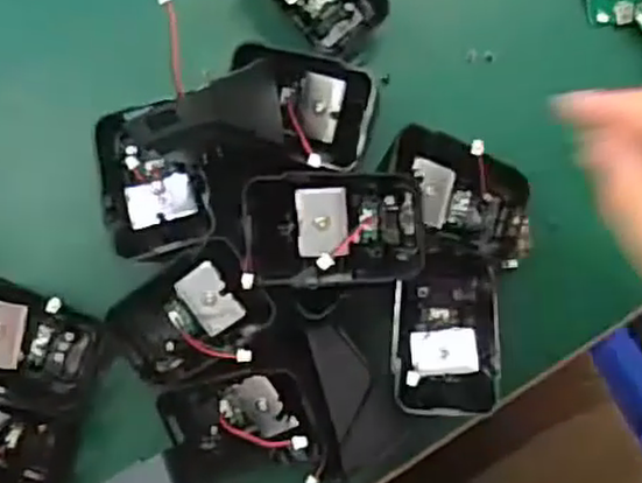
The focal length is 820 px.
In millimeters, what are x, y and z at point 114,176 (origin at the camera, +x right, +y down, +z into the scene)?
(-88, -28, 350)

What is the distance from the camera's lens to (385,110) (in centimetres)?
38.4

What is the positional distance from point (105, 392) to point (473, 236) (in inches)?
7.06

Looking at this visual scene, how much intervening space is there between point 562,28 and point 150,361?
24.6 cm

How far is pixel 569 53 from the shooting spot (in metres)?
0.39

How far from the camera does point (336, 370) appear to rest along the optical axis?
0.34 meters

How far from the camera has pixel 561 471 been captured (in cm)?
49.0

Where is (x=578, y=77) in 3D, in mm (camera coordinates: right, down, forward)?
(123, -78, 388)

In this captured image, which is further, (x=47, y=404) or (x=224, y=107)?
(x=47, y=404)

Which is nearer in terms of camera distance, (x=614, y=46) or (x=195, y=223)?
(x=195, y=223)

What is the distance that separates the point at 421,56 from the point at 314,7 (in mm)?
56

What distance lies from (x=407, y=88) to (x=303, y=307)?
121mm

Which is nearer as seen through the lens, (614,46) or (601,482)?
(614,46)

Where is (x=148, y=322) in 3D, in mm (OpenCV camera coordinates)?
(-76, 35, 360)

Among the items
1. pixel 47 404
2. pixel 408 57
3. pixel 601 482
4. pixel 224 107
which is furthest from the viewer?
pixel 601 482

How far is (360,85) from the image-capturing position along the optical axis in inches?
13.62

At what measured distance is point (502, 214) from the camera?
370mm

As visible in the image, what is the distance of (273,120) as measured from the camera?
34.2 cm

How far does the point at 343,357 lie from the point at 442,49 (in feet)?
0.50

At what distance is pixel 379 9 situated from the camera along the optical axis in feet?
1.20

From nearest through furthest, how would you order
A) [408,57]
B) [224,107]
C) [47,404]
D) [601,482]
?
1. [224,107]
2. [47,404]
3. [408,57]
4. [601,482]

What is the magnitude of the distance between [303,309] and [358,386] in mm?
39

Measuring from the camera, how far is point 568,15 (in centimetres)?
39.0
